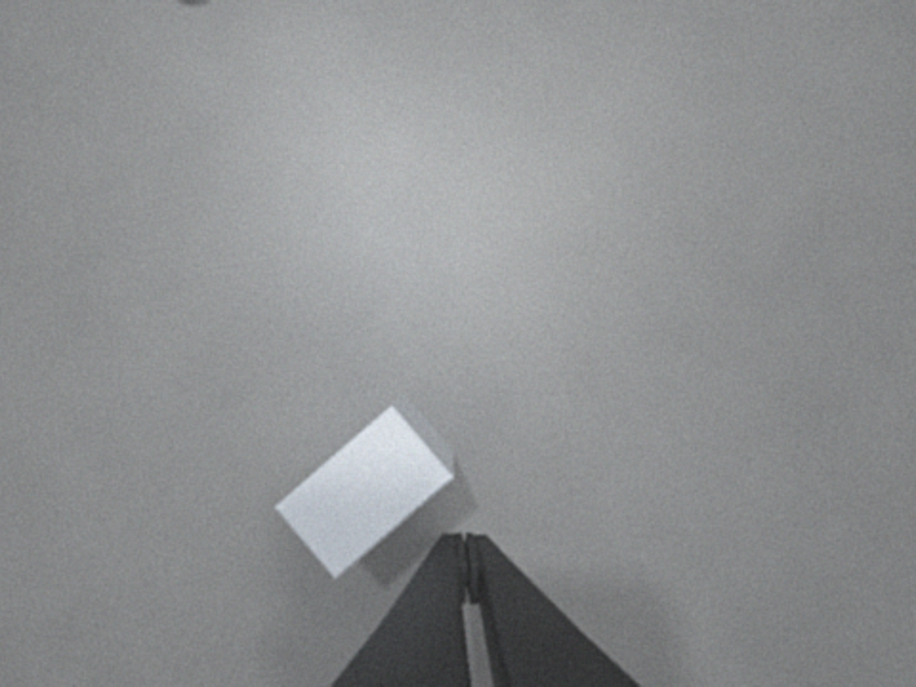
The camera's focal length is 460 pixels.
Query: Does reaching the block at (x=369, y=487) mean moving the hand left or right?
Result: Left.
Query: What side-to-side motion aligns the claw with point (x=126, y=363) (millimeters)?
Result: 122 millimeters to the left.
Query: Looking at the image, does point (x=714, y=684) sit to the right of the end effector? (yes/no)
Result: Yes.
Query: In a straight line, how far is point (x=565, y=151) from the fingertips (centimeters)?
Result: About 13.9 centimeters.
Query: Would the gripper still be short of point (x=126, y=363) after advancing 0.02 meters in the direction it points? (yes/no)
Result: Yes.
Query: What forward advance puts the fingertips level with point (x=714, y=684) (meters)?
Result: About 0.034 meters.
